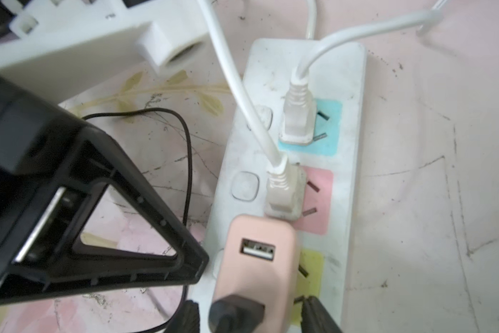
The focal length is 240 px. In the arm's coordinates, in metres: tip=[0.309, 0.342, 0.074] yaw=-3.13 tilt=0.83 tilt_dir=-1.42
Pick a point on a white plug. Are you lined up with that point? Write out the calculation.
White plug: at (298, 125)
Going straight down, the gripper lands at: (249, 312)
Offset right in the picture ≈ 0.025 m
Offset up in the picture ≈ 0.086 m
Picture right, in the arm's axes = (cos(yaw), sin(yaw)) = (cos(-3.13), sin(-3.13)) = (-1.000, -0.012)
Picture up, in the arm's axes = (-sin(yaw), cos(yaw)) = (0.012, -1.000)
Move = offset right × picture right + offset up × picture up = 0.025 × (-1.000, -0.012) + 0.086 × (0.012, -1.000) = (-0.024, -0.086) m
Goal = tip + move = (0.309, 0.342) + (-0.024, -0.086) = (0.285, 0.256) m
Distance to move = √((-0.024)² + (-0.086)²) = 0.089 m
Lined up (within 0.02 m)? 0.089 ≥ 0.02, so no
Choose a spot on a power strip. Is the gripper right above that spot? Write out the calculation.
Power strip: at (326, 157)
Going straight down, the gripper lands at: (249, 312)
Offset right in the picture ≈ 0.041 m
Offset up in the picture ≈ 0.072 m
Picture right, in the arm's axes = (cos(yaw), sin(yaw)) = (cos(-3.13), sin(-3.13)) = (-1.000, -0.012)
Picture up, in the arm's axes = (-sin(yaw), cos(yaw)) = (0.012, -1.000)
Move = offset right × picture right + offset up × picture up = 0.041 × (-1.000, -0.012) + 0.072 × (0.012, -1.000) = (-0.040, -0.072) m
Goal = tip + move = (0.309, 0.342) + (-0.040, -0.072) = (0.269, 0.270) m
Distance to move = √((-0.040)² + (-0.072)²) = 0.082 m
Lined up (within 0.02 m)? 0.082 ≥ 0.02, so no
